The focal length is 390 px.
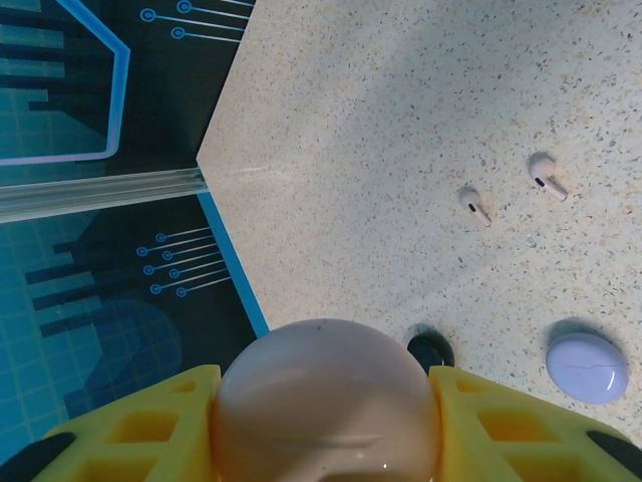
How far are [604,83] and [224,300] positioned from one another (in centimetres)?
63.7

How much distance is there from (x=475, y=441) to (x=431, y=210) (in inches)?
12.15

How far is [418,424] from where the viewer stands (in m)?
0.076

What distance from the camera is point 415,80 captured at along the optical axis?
34.1cm

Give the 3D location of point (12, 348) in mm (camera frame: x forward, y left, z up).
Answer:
(547, 436, -146)

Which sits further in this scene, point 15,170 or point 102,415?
point 15,170

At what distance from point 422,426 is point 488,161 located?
0.275 m

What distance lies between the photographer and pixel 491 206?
312mm

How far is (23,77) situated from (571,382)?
0.634 m

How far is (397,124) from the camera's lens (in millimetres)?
366

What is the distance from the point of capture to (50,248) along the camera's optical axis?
625mm

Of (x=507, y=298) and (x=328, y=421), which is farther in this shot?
(x=507, y=298)

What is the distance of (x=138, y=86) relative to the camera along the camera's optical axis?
0.542m

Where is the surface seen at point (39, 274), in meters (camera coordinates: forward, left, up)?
(0.602, 0.438, -0.046)

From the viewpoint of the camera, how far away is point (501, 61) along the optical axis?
283 mm

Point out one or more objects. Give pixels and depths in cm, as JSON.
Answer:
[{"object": "pink case", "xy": [321, 387], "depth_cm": 7.5}]

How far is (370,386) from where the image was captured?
7.5cm

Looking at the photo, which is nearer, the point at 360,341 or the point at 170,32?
the point at 360,341
